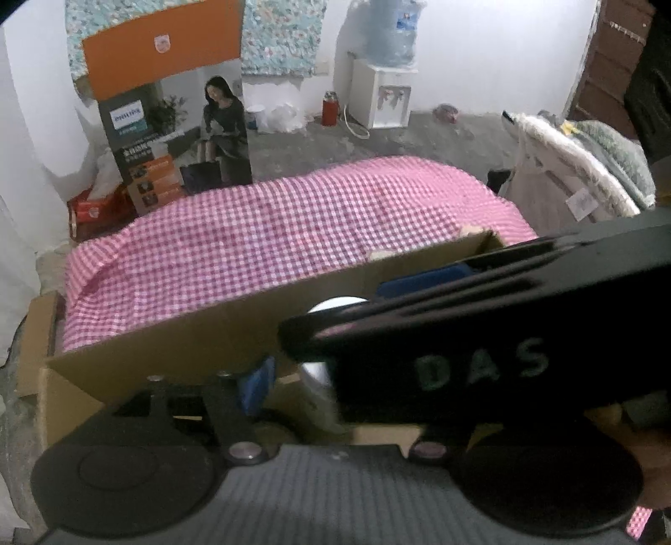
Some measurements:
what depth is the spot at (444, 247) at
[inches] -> Roughly 7.7 in from the viewpoint.
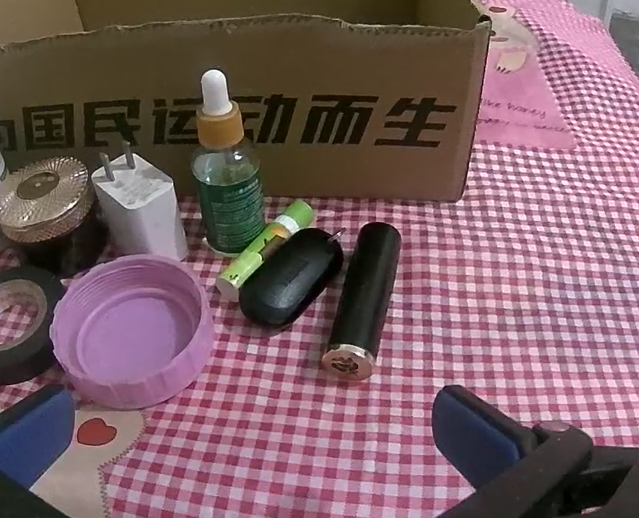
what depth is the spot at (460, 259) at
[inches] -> Roughly 11.5 in from the viewpoint.
